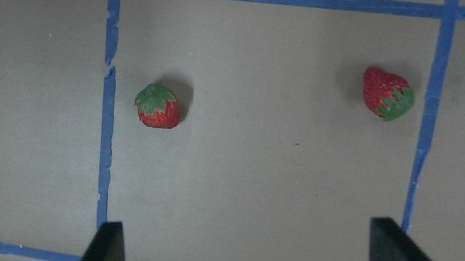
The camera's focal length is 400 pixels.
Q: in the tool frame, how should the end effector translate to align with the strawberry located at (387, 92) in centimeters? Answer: right 10.4 cm, up 3.9 cm
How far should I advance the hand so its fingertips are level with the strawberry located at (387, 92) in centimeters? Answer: around 11.7 cm
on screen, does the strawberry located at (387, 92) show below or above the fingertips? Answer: above
